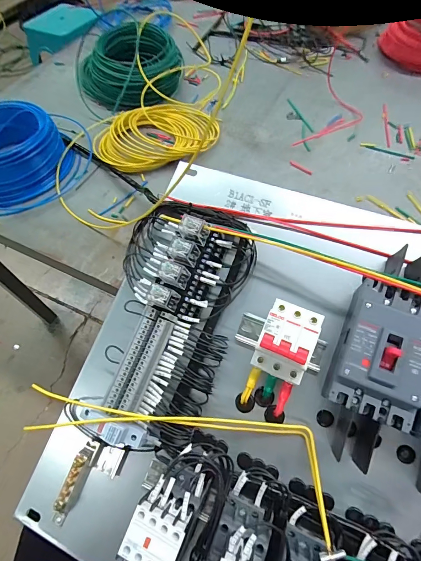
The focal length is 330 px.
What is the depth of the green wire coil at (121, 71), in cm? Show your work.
Edges: (79, 65), (182, 65)
True span ~ 21.9 cm
Apparent span = 182 - 79 = 103 px
Depth = focal length * true span / apparent span = 330 * 21.9 / 103 = 70.2 cm
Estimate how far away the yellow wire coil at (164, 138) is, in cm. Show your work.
Edges: (95, 154), (218, 120)
True span ~ 23.6 cm
Apparent span = sqrt((218 - 95)**2 + (154 - 120)**2) = 128 px
Depth = focal length * true span / apparent span = 330 * 23.6 / 128 = 60.8 cm
